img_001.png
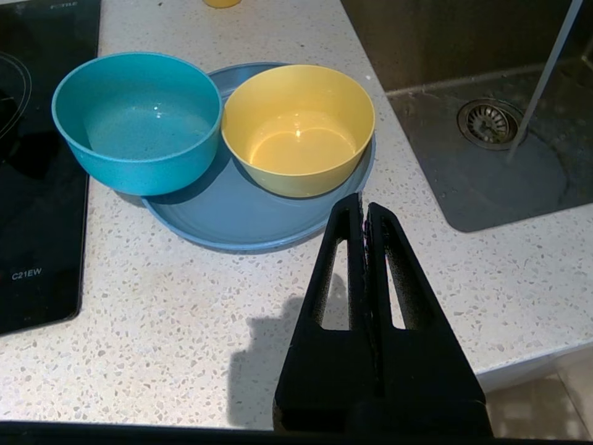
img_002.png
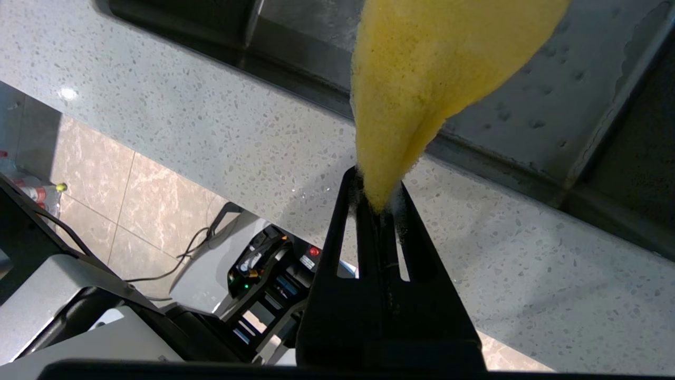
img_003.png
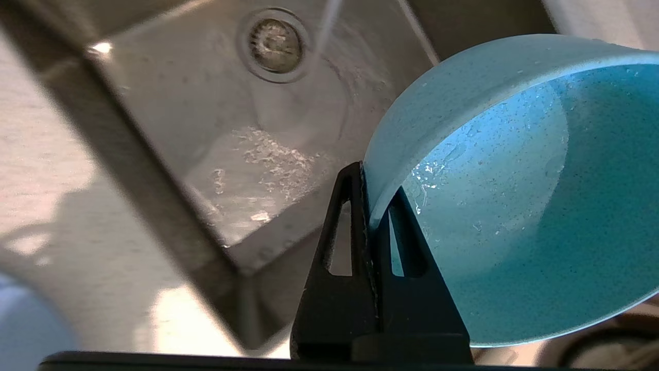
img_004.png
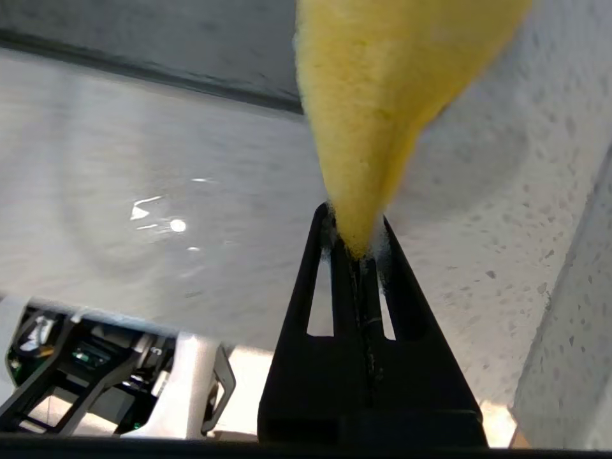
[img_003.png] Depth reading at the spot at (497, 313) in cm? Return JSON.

{"answer_cm": 14.3}

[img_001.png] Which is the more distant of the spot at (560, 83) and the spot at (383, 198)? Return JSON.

{"answer": "spot at (560, 83)"}

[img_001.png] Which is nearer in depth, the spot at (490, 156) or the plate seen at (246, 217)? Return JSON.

{"answer": "plate seen at (246, 217)"}

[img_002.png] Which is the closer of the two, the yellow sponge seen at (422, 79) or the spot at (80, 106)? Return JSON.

{"answer": "yellow sponge seen at (422, 79)"}

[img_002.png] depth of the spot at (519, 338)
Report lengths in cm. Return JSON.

{"answer_cm": 24.1}

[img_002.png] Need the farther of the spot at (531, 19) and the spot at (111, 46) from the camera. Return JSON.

{"answer": "spot at (111, 46)"}

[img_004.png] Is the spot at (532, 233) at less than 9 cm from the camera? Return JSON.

{"answer": false}

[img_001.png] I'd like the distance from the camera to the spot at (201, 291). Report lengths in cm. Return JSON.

{"answer_cm": 29.5}

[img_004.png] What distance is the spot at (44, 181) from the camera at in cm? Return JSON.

{"answer_cm": 16.7}

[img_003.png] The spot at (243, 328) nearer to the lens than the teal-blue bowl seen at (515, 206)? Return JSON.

{"answer": false}

